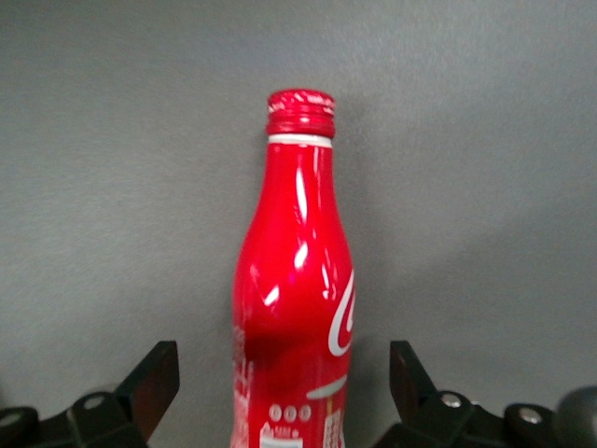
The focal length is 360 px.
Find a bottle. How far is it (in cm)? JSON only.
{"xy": [293, 294], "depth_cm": 13.1}
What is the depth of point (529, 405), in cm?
9.1
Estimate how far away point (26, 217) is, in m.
0.177
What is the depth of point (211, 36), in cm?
16.9
